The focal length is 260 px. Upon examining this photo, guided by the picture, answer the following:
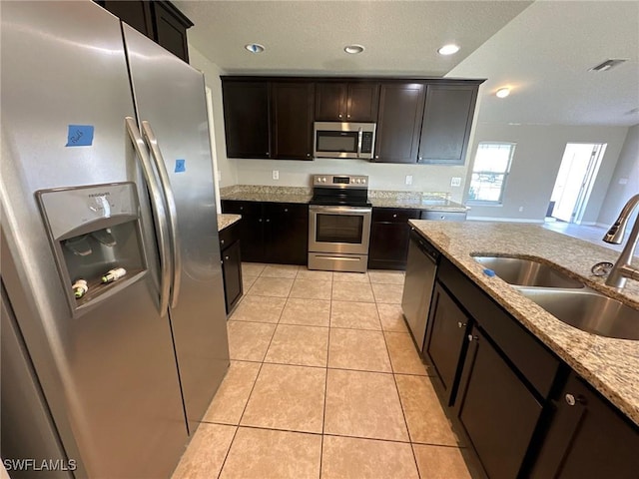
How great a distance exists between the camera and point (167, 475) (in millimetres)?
1161

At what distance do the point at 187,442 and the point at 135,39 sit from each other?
5.64 feet

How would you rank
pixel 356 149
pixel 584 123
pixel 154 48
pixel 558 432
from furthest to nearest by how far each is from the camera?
pixel 584 123
pixel 356 149
pixel 154 48
pixel 558 432

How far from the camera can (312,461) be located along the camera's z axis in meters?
1.30

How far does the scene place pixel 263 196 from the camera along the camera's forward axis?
355cm

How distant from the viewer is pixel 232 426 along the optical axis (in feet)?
4.77

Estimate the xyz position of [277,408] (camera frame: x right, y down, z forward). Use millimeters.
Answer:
(-249, 995, 1555)

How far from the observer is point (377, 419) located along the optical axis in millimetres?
1516

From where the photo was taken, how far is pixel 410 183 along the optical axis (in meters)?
3.73

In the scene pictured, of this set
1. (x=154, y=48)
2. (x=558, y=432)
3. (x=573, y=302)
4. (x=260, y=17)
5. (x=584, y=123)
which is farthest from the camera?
(x=584, y=123)

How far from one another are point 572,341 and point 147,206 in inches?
55.2

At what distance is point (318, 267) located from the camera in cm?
347

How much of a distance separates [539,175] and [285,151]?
21.0ft

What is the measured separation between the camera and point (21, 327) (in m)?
0.61

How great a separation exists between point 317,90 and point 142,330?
3.18 m

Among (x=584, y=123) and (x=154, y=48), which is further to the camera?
(x=584, y=123)

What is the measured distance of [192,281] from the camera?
126 centimetres

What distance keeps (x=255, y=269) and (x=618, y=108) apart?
7291 mm

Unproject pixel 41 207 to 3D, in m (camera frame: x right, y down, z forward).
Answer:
(-0.64, -0.07, 0.61)

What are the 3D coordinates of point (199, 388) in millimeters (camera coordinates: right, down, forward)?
(-637, 790, 1400)

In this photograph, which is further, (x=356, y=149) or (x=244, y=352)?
(x=356, y=149)

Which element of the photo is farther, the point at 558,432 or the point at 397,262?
the point at 397,262

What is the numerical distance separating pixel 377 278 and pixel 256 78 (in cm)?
288
